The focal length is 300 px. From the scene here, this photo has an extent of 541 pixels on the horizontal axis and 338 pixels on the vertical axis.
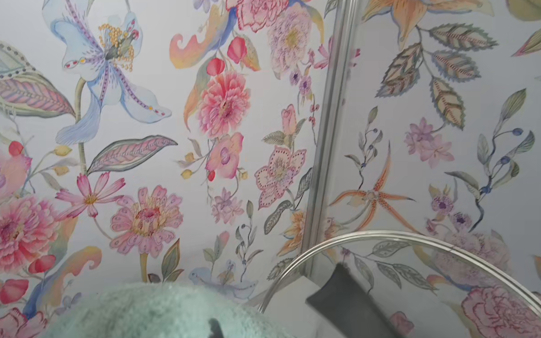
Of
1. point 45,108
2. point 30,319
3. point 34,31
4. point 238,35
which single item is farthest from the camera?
point 238,35

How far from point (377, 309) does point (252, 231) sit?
1.765ft

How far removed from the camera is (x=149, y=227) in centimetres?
53.9

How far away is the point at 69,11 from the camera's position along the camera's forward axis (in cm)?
34.8

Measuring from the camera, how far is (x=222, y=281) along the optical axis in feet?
2.445

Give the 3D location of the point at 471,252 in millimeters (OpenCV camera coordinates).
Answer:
(370, 150, 691)

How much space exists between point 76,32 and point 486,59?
668 millimetres

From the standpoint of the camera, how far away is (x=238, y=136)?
0.640 m

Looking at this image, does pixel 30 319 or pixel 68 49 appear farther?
pixel 30 319

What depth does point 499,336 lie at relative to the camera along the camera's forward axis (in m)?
0.691

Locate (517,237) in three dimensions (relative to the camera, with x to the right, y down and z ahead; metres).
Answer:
(0.413, 0.111, 0.643)

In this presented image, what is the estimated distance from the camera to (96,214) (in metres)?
0.453

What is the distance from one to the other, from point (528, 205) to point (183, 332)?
70.5 centimetres

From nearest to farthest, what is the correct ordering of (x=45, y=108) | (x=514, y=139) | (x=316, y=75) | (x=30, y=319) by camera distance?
(x=45, y=108), (x=30, y=319), (x=514, y=139), (x=316, y=75)

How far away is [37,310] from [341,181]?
71.9 cm

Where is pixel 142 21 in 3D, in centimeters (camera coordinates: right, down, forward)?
(-19.2, -20.8, 42.4)

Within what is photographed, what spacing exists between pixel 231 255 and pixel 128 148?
384mm

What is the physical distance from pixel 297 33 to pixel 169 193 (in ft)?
1.364

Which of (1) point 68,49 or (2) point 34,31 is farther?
(1) point 68,49

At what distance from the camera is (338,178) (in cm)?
85.7

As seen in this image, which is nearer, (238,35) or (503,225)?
(238,35)

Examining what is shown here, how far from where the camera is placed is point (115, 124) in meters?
0.436

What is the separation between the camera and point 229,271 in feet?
2.469
